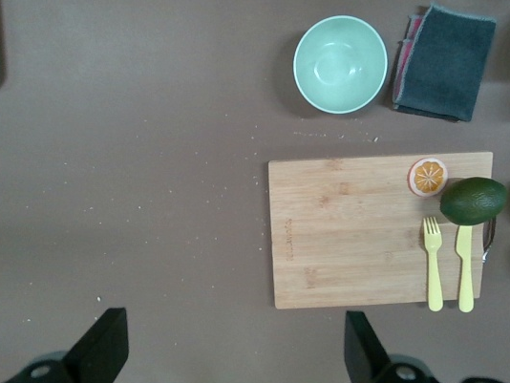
- To pick up the orange slice, how wide is it across?
- 2.2 inches
- What's the range from the camera to the yellow fork at column 432, row 235?
- 21.5 inches
- What's the camera's distance to the orange slice?
- 21.0 inches
